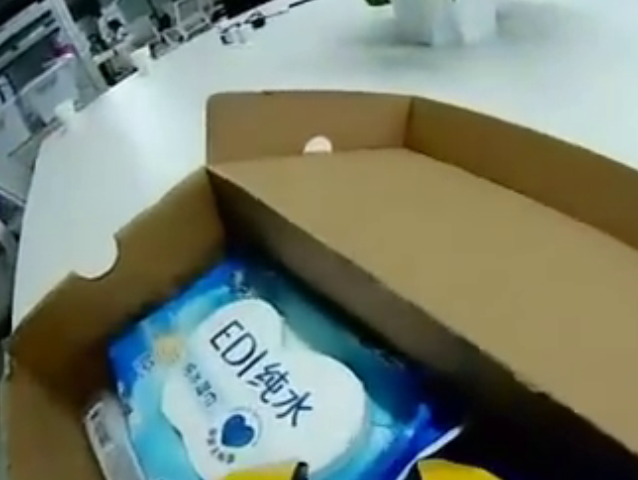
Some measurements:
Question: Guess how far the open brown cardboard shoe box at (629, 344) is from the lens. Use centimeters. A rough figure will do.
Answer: 9 cm

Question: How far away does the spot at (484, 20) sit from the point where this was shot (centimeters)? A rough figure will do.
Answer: 47 cm

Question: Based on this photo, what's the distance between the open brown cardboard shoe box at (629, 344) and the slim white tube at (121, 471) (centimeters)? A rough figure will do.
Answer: 21 cm

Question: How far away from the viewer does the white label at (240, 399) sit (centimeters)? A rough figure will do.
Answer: 16 cm

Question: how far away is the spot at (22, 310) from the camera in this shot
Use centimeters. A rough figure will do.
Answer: 38 cm

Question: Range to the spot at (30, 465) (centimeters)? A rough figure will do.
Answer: 13 cm

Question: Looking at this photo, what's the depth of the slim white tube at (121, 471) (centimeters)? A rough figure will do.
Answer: 16 cm

